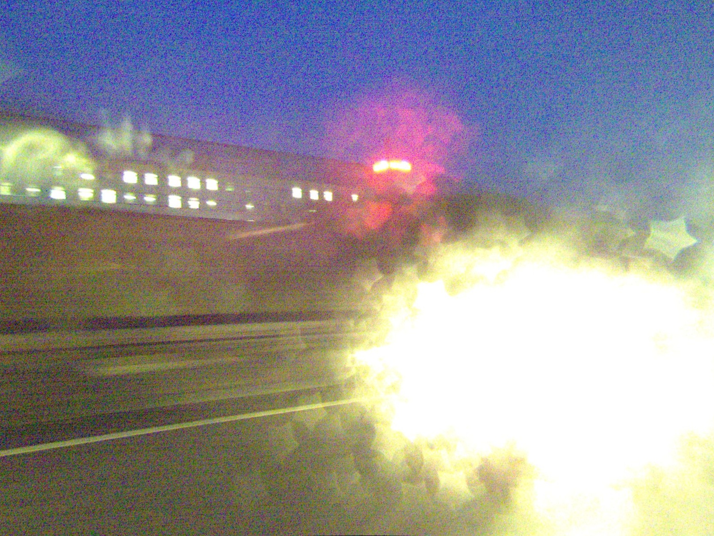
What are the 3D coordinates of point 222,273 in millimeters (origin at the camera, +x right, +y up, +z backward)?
(-2024, -78, -6614)

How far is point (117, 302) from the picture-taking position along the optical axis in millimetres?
5943

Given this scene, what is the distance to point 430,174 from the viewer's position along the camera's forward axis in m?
8.26

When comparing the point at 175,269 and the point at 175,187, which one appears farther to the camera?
the point at 175,187

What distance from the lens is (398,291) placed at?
822 centimetres

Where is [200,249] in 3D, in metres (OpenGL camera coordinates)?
(-2.28, 0.25, -6.44)

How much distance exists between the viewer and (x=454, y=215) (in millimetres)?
8879

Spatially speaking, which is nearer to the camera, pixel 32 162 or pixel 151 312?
pixel 151 312

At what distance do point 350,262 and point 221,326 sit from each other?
2.74 metres

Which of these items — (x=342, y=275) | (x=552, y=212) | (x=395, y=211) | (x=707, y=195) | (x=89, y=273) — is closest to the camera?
(x=89, y=273)

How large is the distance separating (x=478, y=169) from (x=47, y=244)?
753 centimetres

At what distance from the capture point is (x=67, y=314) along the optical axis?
567 cm

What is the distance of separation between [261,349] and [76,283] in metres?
2.64

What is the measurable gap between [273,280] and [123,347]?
248cm

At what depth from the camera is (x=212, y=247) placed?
21.4 feet

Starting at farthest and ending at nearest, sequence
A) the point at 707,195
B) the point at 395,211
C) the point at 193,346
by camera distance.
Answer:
1. the point at 707,195
2. the point at 395,211
3. the point at 193,346

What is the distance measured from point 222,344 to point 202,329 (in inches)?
16.4

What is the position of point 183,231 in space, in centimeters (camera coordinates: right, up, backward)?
(-249, 50, -633)

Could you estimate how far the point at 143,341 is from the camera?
5106 millimetres

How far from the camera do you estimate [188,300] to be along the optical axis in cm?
639

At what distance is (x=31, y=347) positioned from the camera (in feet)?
15.4

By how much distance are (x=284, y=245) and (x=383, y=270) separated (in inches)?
78.6
